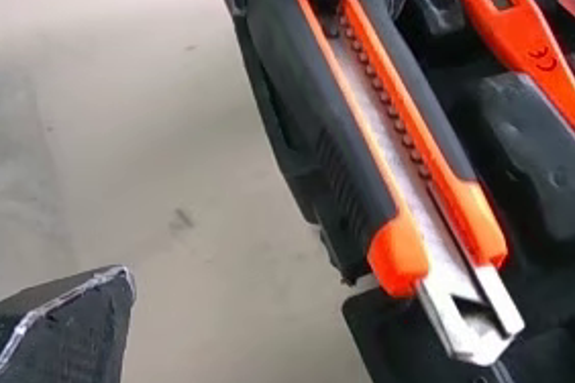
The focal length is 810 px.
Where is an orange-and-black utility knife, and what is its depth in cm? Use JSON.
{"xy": [329, 43], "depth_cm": 19.6}
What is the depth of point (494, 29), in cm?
22.5
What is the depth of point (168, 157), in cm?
23.0
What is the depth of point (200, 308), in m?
0.20
